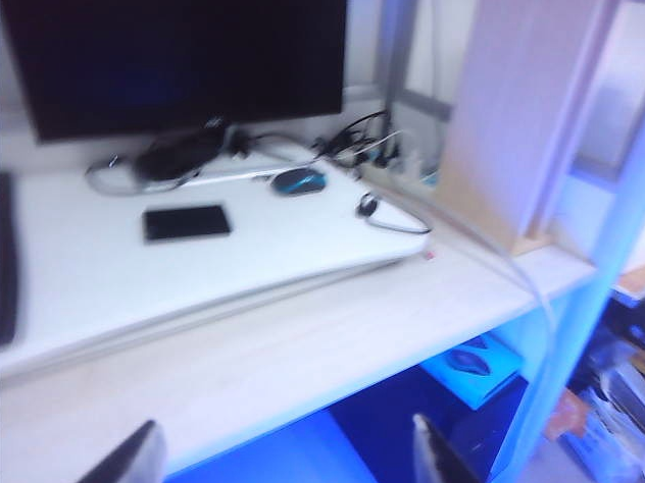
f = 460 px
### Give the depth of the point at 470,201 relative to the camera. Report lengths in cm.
82.5

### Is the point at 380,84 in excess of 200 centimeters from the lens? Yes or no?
no

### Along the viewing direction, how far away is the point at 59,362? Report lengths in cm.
50.7

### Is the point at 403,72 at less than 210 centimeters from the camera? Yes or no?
yes

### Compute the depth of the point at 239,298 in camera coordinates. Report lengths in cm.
59.3

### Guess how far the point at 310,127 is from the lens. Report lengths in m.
1.048

